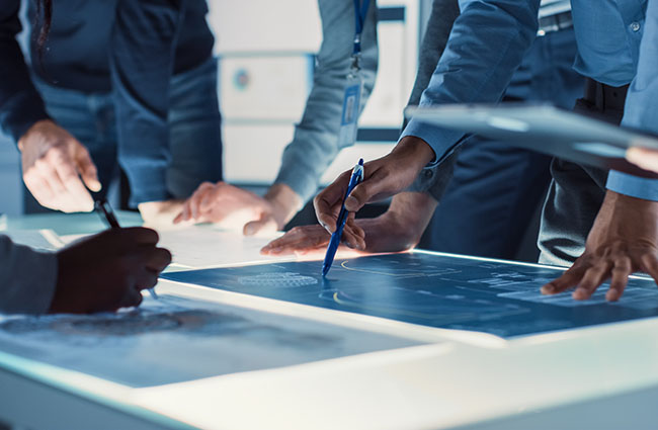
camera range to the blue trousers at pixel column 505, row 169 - 175.6 centimetres.
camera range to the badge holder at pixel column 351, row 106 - 158.0 centimetres.
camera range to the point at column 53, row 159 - 161.6 centimetres.
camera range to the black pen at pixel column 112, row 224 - 119.7 centimetres.
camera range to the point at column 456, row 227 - 182.8 centimetres.
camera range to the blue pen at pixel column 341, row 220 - 125.9 centimetres.
